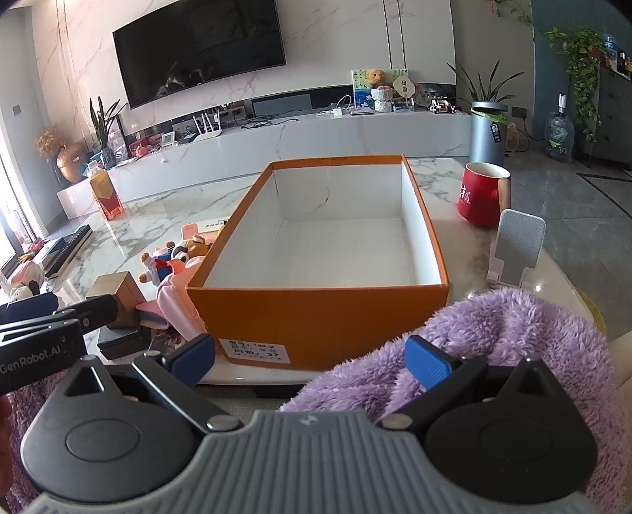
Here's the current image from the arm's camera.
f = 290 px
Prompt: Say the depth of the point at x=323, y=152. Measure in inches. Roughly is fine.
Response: around 72 in

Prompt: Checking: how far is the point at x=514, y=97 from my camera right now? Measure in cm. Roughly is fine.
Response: around 160 cm

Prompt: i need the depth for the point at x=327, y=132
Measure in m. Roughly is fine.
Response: around 1.73 m

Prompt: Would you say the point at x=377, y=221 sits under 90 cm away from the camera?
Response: yes

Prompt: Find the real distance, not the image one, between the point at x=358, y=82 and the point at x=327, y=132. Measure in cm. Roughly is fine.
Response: around 45 cm

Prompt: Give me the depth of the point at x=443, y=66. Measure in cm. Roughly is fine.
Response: around 158 cm

